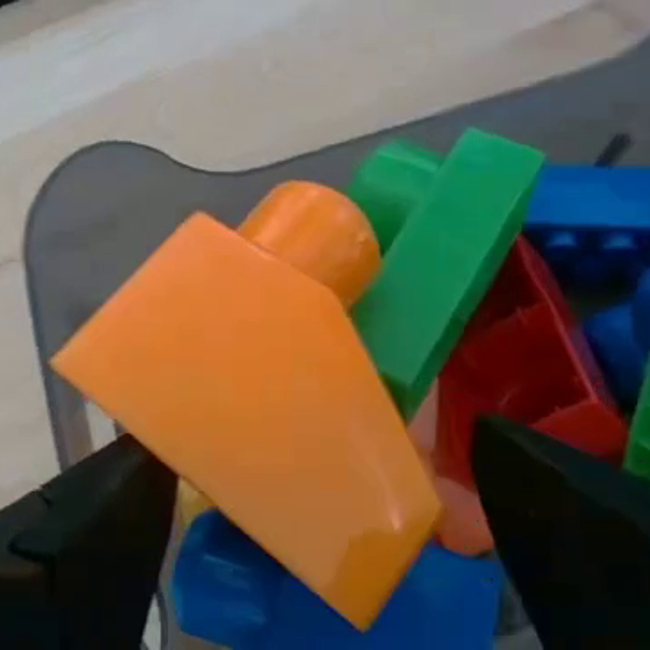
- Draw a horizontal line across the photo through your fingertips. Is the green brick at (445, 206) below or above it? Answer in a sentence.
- In the photo, the green brick at (445, 206) is above the fingertips.
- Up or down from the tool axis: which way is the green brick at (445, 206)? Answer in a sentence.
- In the tool frame, pointing straight at the green brick at (445, 206) requires the gripper to move up.
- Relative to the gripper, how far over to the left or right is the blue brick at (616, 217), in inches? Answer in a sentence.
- The left-right offset of the blue brick at (616, 217) with respect to the end effector is 3.0 inches right.
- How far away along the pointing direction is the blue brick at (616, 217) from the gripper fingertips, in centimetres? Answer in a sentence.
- Looking down the gripper's axis, the fingertips are behind the blue brick at (616, 217) by 4.9 centimetres.
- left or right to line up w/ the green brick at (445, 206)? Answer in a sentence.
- In this image, the green brick at (445, 206) sits on the gripper's right.
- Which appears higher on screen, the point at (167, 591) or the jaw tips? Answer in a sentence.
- The jaw tips are higher in the picture.
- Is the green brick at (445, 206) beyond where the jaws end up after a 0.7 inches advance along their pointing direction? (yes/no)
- Yes
